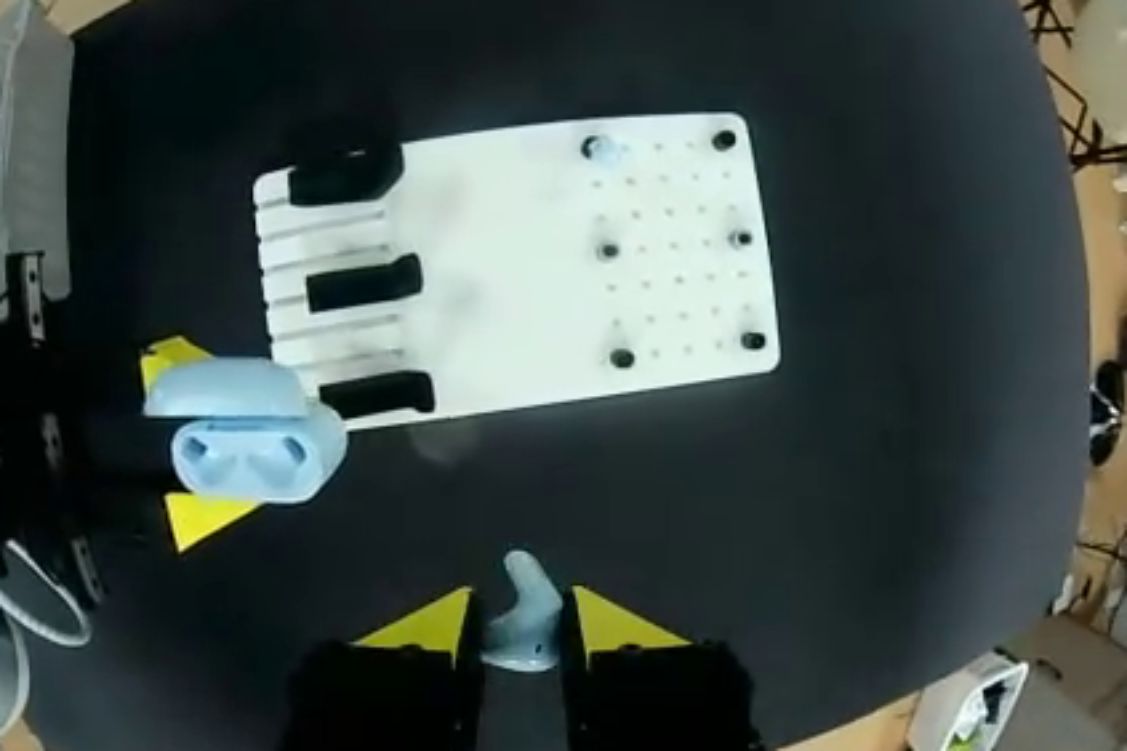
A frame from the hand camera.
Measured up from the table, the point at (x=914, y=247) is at 0.0 cm.
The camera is 31.7 cm above the table.
